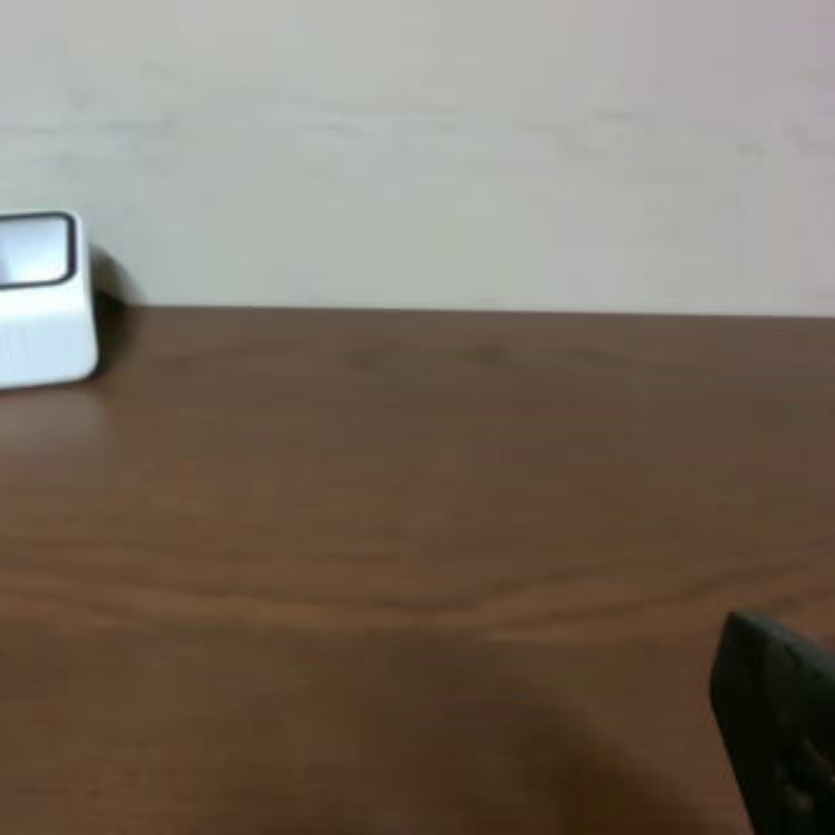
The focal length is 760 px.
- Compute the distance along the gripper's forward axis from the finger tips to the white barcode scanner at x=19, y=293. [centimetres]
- 38.7 centimetres
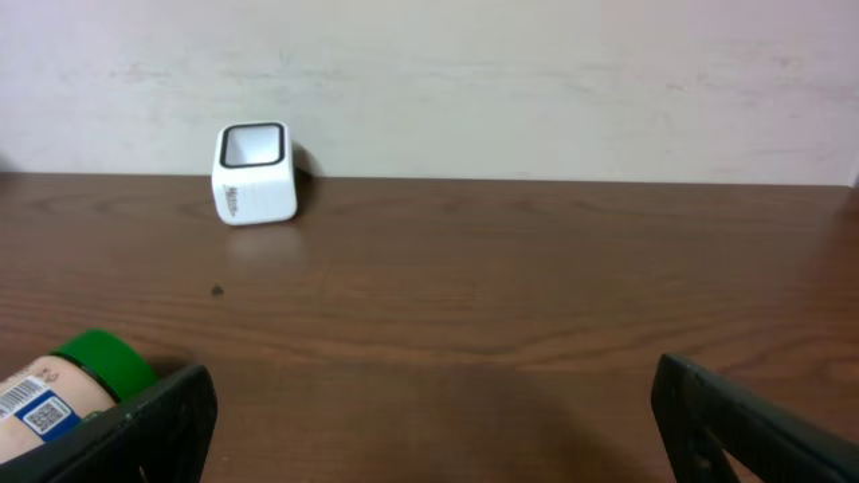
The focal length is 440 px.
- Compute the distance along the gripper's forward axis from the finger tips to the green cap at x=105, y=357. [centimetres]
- 11.9 centimetres
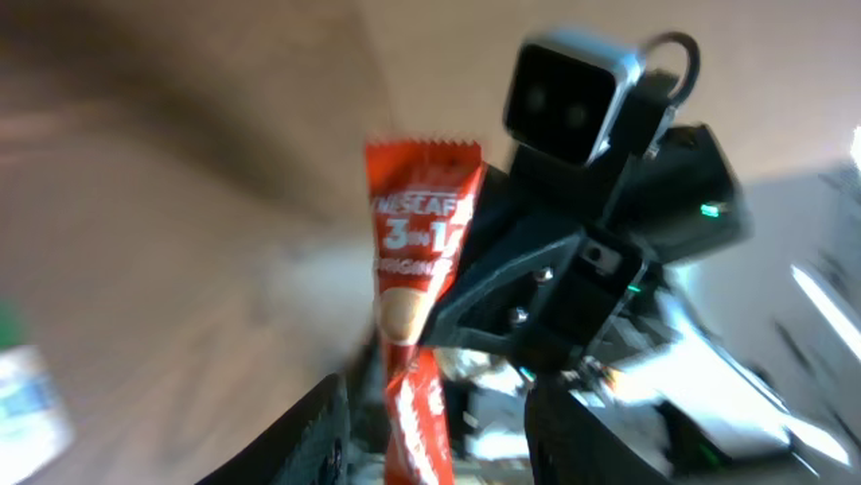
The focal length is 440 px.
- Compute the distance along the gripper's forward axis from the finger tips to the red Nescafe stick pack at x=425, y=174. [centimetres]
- 4.0 centimetres
